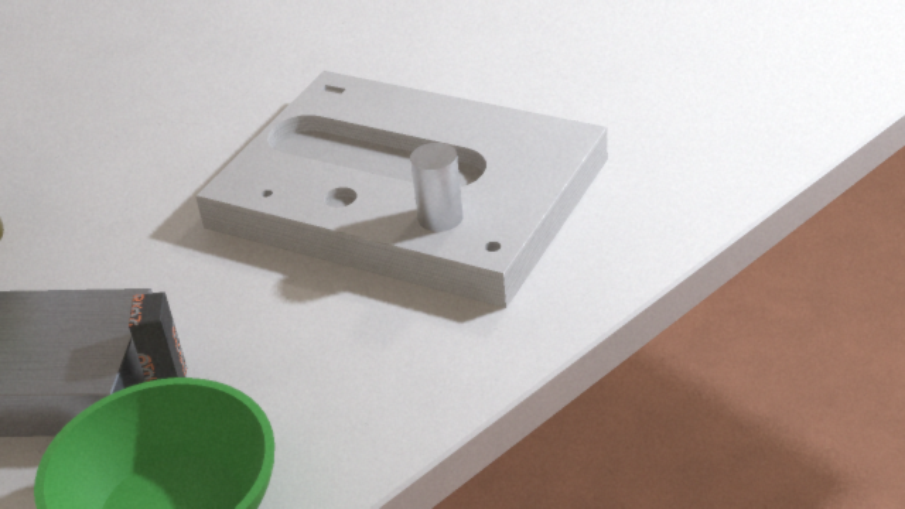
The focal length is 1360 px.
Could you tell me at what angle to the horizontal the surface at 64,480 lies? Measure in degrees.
66 deg
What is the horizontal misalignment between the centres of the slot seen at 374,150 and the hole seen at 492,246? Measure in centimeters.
12.2 cm
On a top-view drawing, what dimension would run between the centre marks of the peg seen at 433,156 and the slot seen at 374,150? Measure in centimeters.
8.2 cm
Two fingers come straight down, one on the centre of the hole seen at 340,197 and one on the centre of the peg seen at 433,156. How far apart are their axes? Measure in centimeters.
6.4 cm
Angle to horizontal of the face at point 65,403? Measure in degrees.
90 deg
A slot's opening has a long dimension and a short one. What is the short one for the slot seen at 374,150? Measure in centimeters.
4.3 cm
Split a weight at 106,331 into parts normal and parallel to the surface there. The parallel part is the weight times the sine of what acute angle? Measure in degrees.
0 deg
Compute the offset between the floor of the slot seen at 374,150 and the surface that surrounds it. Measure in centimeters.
1.2 cm
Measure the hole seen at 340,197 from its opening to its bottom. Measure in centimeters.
0.7 cm
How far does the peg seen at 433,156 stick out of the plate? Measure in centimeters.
4.2 cm
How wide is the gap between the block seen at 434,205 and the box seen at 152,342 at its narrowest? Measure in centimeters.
10.5 cm
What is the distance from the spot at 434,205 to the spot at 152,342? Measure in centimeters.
17.0 cm
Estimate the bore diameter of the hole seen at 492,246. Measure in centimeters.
0.9 cm
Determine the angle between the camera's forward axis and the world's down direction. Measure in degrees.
51 deg
